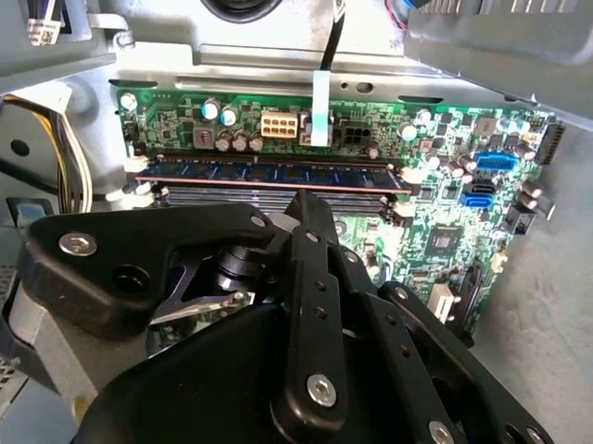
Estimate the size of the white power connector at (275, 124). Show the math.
Actual span ~ 1.9 cm
Opposite edges: (260, 123), (297, 126)
Span in pixels = sqrt((297 - 260)**2 + (126 - 123)**2) = 37 px
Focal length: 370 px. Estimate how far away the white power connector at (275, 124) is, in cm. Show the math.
Depth = focal length * actual span / span in pixels = 370 * 1.9 / 37 = 19.0 cm
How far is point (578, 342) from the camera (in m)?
0.195
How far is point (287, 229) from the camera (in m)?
0.129
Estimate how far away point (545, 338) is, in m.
0.219
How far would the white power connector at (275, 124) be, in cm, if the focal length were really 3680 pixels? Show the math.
Depth = focal length * actual span / span in pixels = 3680 * 1.9 / 37 = 189.0 cm
